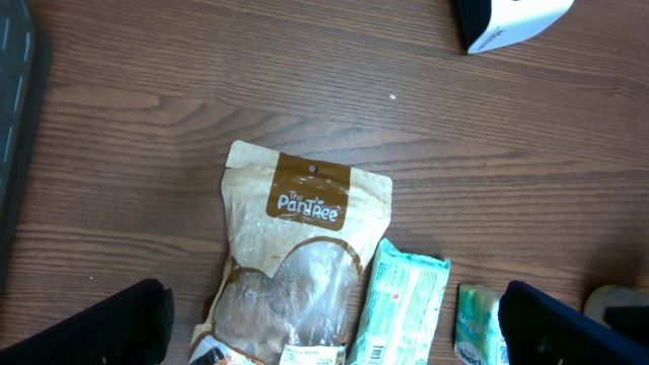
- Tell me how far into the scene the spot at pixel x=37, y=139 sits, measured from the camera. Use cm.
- Roughly 27.7 cm.
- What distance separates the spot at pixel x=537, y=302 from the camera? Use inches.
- I'd say 3.1 in.
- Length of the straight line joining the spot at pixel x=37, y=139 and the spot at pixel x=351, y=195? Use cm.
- Around 27.4 cm.
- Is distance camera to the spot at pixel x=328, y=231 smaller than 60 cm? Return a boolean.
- True
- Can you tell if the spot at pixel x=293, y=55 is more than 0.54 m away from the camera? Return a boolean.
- False
